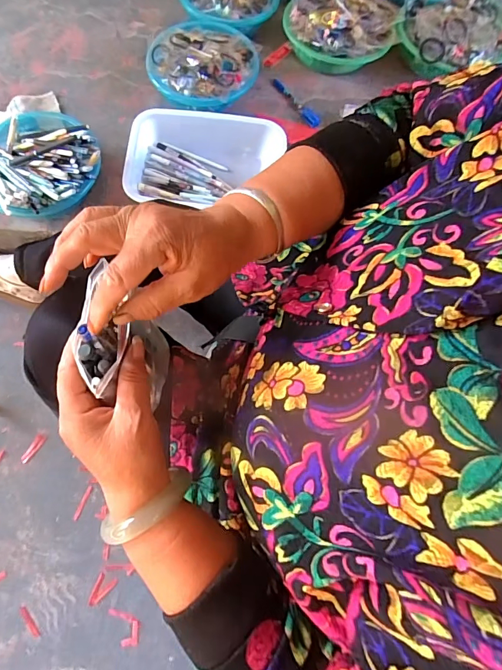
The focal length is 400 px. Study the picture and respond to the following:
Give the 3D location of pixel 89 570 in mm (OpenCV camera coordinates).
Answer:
(-293, 405, 727)

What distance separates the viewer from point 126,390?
10.99 inches

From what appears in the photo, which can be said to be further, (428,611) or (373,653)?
(373,653)

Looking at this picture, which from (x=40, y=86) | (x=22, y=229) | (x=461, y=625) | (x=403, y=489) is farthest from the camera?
(x=40, y=86)

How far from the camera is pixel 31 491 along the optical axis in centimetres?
73.6

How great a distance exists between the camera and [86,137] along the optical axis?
2.042ft

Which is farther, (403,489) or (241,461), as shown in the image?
(241,461)

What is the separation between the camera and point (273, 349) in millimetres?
314

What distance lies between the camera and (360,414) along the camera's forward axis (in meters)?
0.242

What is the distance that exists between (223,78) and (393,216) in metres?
0.620

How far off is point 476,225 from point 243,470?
201mm

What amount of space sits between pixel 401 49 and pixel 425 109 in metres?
0.729

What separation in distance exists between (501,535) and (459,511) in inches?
0.56

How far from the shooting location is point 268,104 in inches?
33.31

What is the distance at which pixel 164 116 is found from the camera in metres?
0.704

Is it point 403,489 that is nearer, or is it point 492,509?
point 492,509

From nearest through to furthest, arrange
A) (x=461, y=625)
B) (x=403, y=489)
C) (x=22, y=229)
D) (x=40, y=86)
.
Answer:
1. (x=461, y=625)
2. (x=403, y=489)
3. (x=22, y=229)
4. (x=40, y=86)

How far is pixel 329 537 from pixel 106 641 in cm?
68.4

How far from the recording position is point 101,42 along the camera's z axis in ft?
2.711

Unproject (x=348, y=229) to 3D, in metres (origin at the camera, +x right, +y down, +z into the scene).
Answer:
(0.071, -0.085, 0.318)

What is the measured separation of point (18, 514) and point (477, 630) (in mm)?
784

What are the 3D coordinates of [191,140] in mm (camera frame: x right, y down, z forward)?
(-122, -398, 753)

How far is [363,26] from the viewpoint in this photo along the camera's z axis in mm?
817
